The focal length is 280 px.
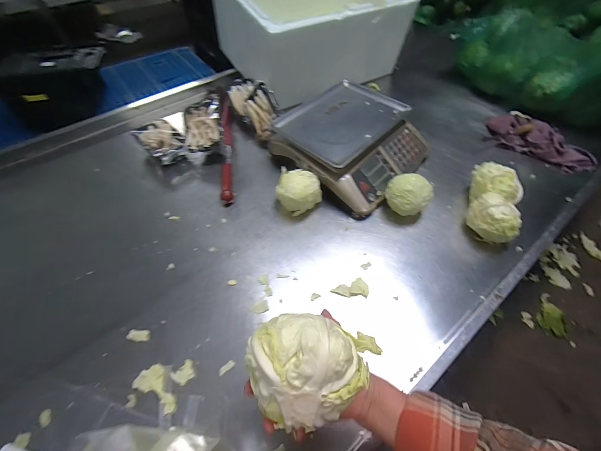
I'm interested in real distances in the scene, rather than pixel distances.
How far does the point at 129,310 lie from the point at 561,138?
3.779 ft

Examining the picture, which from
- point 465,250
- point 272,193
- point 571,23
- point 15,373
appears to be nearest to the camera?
point 15,373

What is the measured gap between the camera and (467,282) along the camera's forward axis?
1.922ft

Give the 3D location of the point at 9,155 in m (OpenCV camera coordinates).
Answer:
(-0.800, -0.193, 0.763)

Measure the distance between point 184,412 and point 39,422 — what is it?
0.226 meters

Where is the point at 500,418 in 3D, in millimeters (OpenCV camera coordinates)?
(788, 757, 1089)

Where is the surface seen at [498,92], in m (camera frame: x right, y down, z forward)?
(0.682, -0.459, 0.953)

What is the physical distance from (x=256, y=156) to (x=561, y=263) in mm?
1691

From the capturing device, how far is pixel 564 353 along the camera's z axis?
3.994ft

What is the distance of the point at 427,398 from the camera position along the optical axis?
31.8 centimetres

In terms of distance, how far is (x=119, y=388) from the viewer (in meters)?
0.472

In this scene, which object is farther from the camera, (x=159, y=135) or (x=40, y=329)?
(x=159, y=135)

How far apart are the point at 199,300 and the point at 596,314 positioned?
5.841ft

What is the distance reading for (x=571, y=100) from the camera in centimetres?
83.2

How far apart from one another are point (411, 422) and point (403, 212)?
1.474ft

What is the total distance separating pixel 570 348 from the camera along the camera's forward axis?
3.997 feet

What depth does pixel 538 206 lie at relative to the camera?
2.427ft

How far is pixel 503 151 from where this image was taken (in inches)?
32.25

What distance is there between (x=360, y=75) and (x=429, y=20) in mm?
1528

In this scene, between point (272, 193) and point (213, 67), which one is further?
point (213, 67)

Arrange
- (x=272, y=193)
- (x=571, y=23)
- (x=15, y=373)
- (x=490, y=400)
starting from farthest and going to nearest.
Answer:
1. (x=571, y=23)
2. (x=490, y=400)
3. (x=272, y=193)
4. (x=15, y=373)

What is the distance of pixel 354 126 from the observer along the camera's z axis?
73.4 centimetres

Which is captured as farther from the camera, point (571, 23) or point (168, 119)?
point (571, 23)
